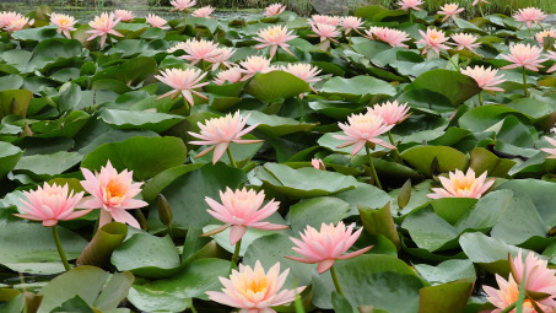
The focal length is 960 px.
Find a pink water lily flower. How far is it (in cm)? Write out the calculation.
Pixel: (327, 244)
Endpoints: (285, 257), (373, 246)
Size in pixels = sqrt((373 - 285)^2 + (257 - 246)^2) = 89 px
Physical size: about 14.0 cm
Depth = focal length * physical size / size in pixels = 960 * 14.0 / 89 = 151.0 cm
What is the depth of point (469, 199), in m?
1.620
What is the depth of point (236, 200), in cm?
154.8
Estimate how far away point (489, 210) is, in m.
1.619
